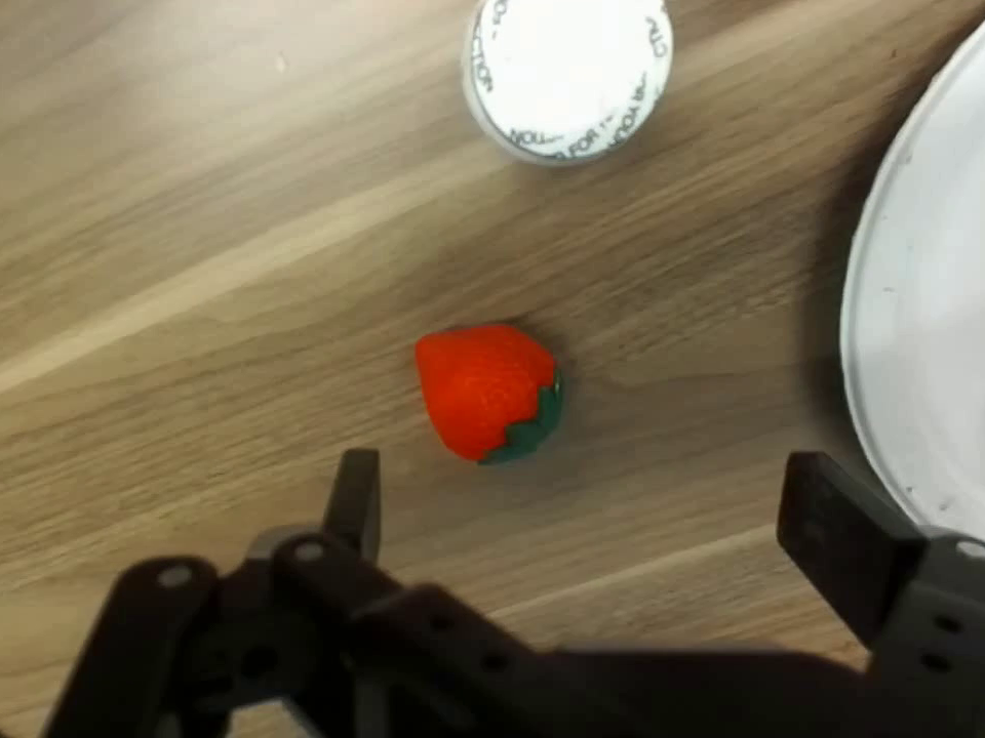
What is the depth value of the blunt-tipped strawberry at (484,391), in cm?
Approx. 21.8 cm
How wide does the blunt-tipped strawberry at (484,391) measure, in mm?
Approx. 42 mm
